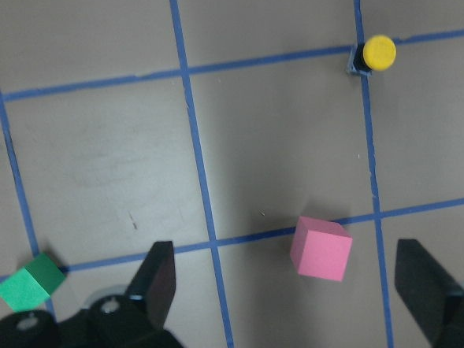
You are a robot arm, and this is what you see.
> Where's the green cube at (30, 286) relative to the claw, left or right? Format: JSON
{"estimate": "left"}
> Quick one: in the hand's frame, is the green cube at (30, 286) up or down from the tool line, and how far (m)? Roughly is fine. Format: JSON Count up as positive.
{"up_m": -0.18}
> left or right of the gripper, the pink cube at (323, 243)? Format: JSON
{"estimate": "right"}
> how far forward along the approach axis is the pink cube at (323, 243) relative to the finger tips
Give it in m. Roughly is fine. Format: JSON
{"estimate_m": 0.28}
